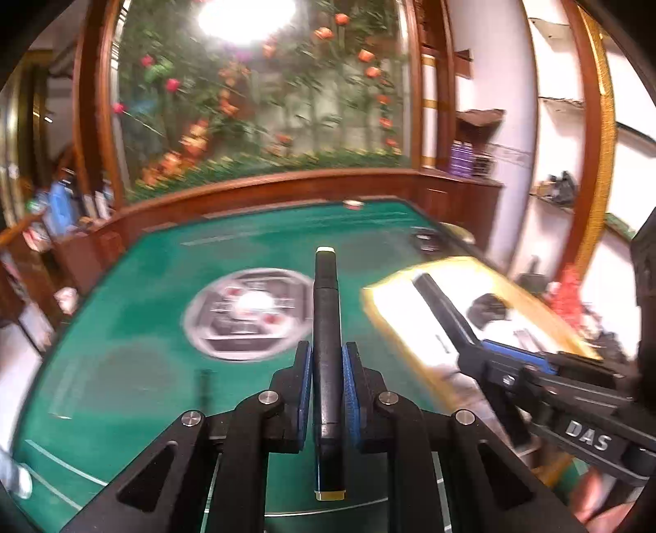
Q1. Distance of the point at (178, 395) from the lens, in cm?
A1. 21.7 cm

Q2. Distance of the point at (510, 140) from the lens, in cm?
A2. 105.8 cm

Q3. Distance of the point at (514, 224) from the lens, in cm?
A3. 122.3 cm

Q4. Distance of the point at (430, 167) from the lens, in cm?
A4. 141.4 cm

Q5. Distance of the point at (213, 259) from the lens, in cm?
A5. 46.0 cm

Q6. Distance of the point at (486, 203) from the lens, in cm?
A6. 130.2 cm

Q7. Let me know the depth of the point at (421, 107). Give it in cm.
A7. 110.1 cm

